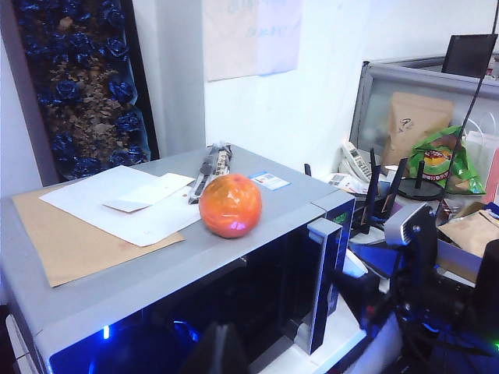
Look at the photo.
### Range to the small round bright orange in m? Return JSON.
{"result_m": 0.404}

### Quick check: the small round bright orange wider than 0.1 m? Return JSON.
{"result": false}

